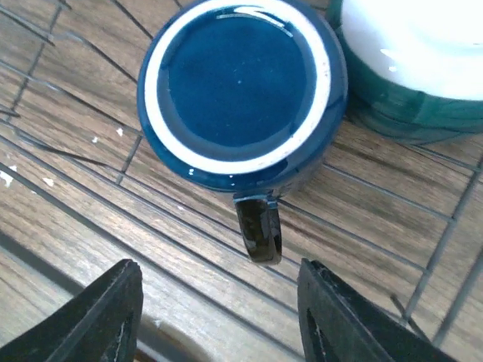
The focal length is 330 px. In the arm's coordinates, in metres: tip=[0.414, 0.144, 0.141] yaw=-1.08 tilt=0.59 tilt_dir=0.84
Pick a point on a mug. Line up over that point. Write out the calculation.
Mug: pixel (243, 85)
Spot straight below the gripper: (244, 253)
Offset right in the picture ≈ 0.004 m
Offset up in the picture ≈ 0.066 m
Picture right, in the arm's axes = (cos(yaw), sin(yaw)) = (cos(-1.08), sin(-1.08)) = (0.471, -0.882)
Picture up, in the arm's axes = (-sin(yaw), cos(yaw)) = (0.882, 0.471)
Move = offset right · picture right + offset up · picture up = 0.004 · (0.471, -0.882) + 0.066 · (0.882, 0.471) = (0.060, 0.028) m
Target = tip + move = (0.414, 0.144) + (0.060, 0.028) = (0.474, 0.172) m
Length of the move = √(0.060² + 0.028²) = 0.066 m
Lined up already (within 0.02 m)? 0.066 ≥ 0.02, so no
